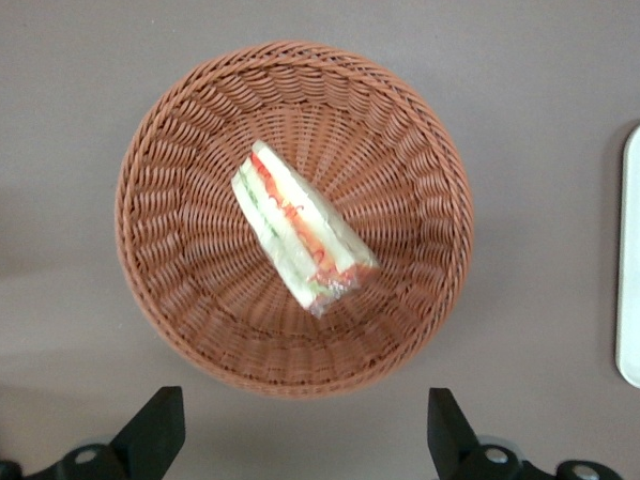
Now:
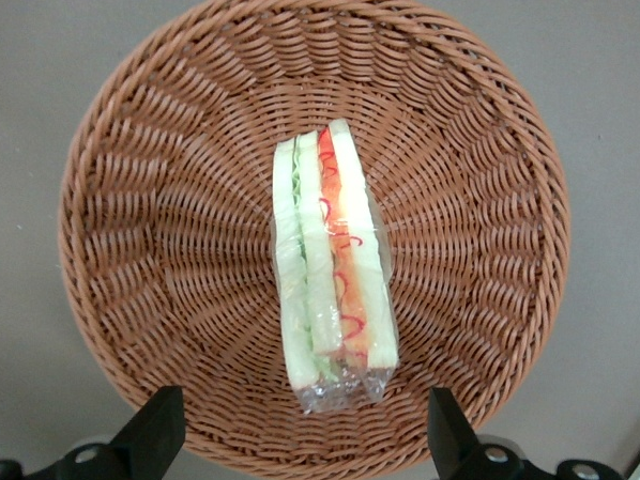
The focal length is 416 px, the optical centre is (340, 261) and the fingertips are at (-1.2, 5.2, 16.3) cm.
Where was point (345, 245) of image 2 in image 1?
[294, 214]
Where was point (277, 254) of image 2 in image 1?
[261, 242]
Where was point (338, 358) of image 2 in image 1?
[320, 278]
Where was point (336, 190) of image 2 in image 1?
[274, 186]
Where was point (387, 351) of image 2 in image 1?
[345, 258]
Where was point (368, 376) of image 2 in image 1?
[344, 279]
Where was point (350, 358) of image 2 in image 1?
[327, 275]
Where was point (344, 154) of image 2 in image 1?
[269, 162]
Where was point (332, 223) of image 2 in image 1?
[282, 207]
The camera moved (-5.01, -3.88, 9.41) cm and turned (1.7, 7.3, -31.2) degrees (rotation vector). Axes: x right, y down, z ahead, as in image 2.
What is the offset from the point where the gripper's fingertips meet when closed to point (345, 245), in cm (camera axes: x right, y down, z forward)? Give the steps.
Same point in image 1: (294, 214)
Lens distortion: small
With the camera's turn undone = (294, 214) rotated by (-1.7, -7.3, 31.2) degrees = (271, 194)
Disparity in x = 271 − 345 = -74 px
Pixels from centre = 271 − 340 = -69 px
Depth = (focal length × move right − pixels from centre × move ahead) ÷ disparity = (416 × (-5.01) − (-69) × 9.41) ÷ (-74) = (-2084.16 − (-649.29)) ÷ (-74) = -1434.87 ÷ (-74) = 19.4 cm
Right of the camera = (x − centre x) × depth ÷ focal length = (345 − 340) × 19.4 ÷ 416 = 0.2 cm
Down from the camera = (y − centre y) × depth ÷ focal length = (245 − 261) × 19.4 ÷ 416 = -0.7 cm
From the fingertips = (right, down, depth) − fingertips = (0.2, -0.7, 19.4) − (-1.2, 5.2, 16.3) = (1.4, -5.9, 3.1) cm
Between the fingers? no
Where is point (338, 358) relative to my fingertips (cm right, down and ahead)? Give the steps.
Same point in image 1: (320, 278)
Lens distortion: small
With the camera's turn undone = (320, 278) rotated by (-1.7, -7.3, 31.2) degrees = (259, 263)
Disparity in y = 263 − 358 = -95 px
Pixels from centre = 263 − 261 = 2 px
Depth = (focal length × move down − pixels from centre × move ahead) ÷ disparity = (416 × (-3.88) − 2 × 9.41) ÷ (-95) = (-1614.08 − 18.82) ÷ (-95) = -1632.9 ÷ (-95) = 17.2 cm
Right of the camera = (x − centre x) × depth ÷ focal length = (338 − 340) × 17.2 ÷ 416 = -0.1 cm
Down from the camera = (y − centre y) × depth ÷ focal length = (358 − 261) × 17.2 ÷ 416 = 4.0 cm
From the fingertips = (right, down, depth) − fingertips = (-0.1, 4.0, 17.2) − (-1.2, 5.2, 16.3) = (1.1, -1.2, 0.9) cm
Between the fingers? maybe
